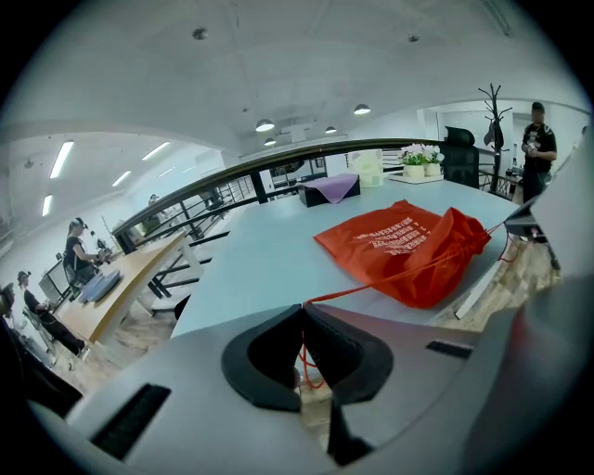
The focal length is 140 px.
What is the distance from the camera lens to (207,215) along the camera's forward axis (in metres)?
0.886

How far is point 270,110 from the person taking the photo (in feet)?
12.037

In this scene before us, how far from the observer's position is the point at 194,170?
402.7cm

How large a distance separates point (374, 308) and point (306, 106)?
19.752 feet

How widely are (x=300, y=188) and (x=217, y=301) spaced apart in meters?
0.515

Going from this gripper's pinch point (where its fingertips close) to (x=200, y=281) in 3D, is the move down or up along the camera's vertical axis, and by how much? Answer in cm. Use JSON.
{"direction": "down", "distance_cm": 5.1}

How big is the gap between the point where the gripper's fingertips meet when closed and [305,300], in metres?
0.087

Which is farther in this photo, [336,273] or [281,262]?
[281,262]

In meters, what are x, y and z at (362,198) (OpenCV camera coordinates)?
(0.251, -0.147, 0.518)

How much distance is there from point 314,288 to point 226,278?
18.2 cm

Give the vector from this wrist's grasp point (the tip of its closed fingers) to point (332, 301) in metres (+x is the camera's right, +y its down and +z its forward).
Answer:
(0.037, 0.036, 0.065)

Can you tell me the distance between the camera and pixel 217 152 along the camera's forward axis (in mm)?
4022

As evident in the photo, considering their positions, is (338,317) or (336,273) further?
(336,273)

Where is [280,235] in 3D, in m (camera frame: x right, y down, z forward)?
(-0.051, 0.000, 0.387)

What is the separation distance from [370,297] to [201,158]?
19.164 feet

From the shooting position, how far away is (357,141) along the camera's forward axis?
30.97 inches

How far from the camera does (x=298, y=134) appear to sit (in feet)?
17.161

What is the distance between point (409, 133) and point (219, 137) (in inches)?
225.99

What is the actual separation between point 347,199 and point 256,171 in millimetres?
575

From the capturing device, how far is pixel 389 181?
0.686m

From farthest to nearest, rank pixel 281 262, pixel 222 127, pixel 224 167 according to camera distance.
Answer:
pixel 224 167, pixel 222 127, pixel 281 262

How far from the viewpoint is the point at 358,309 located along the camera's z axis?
155 millimetres

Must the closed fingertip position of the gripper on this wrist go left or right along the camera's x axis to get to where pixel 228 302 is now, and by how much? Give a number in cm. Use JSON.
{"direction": "left", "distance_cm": 12.5}

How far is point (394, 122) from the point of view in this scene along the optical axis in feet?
10.614

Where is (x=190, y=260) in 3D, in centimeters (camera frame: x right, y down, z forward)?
(-73.0, 17.0, 80.3)

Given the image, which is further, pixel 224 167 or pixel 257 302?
pixel 224 167

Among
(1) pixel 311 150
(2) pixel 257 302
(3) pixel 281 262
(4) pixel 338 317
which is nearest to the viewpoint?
(4) pixel 338 317
